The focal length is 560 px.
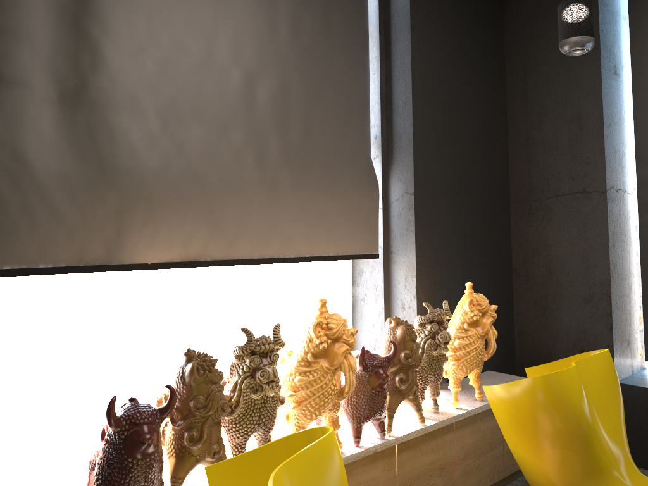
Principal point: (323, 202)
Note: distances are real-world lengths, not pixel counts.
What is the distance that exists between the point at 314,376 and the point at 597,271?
91.7 inches

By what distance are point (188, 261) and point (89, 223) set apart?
0.48 m

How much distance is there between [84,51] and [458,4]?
2529 mm

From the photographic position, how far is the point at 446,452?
282 centimetres

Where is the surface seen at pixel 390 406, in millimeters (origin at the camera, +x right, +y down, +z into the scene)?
(306, 936, 2566)

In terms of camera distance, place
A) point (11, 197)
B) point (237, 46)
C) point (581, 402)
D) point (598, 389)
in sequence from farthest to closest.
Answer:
point (237, 46)
point (598, 389)
point (581, 402)
point (11, 197)

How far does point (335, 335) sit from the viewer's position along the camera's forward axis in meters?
2.22

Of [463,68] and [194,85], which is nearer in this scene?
[194,85]

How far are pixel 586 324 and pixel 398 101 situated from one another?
75.4 inches

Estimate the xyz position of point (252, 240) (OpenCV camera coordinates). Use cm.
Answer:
(-36, 19, 284)

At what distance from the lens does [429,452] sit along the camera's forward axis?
2.73m

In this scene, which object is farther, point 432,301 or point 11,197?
point 432,301

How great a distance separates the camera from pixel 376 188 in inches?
136

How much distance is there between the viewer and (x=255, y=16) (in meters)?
2.94

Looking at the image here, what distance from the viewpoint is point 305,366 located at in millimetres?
2211

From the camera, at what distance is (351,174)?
10.9ft

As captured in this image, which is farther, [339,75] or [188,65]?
[339,75]

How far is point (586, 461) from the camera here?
2.25m

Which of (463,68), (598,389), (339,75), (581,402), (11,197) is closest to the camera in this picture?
(11,197)

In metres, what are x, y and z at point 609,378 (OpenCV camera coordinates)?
(1.30, 0.80, 2.55)

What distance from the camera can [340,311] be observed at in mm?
3754

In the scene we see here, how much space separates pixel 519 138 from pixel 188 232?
2.61m

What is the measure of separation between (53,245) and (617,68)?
366 centimetres
